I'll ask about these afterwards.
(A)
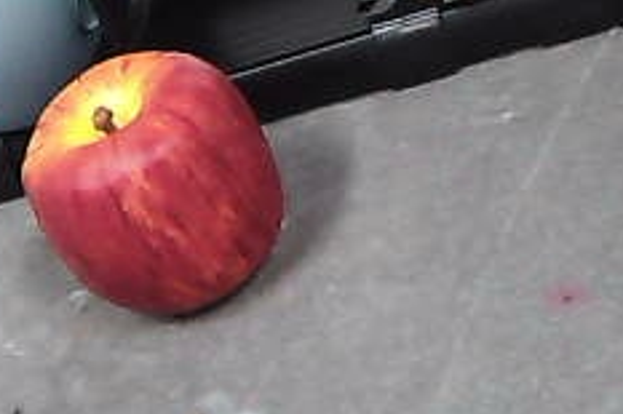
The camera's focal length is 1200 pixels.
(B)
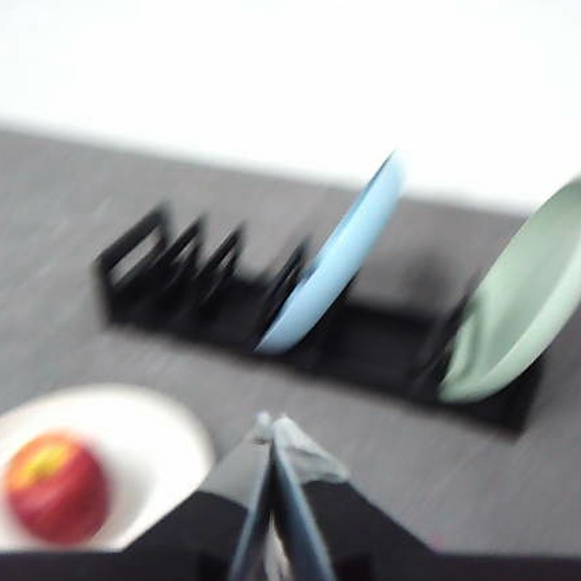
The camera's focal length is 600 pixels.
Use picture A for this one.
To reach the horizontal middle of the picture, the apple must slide right.
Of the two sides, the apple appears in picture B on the left.
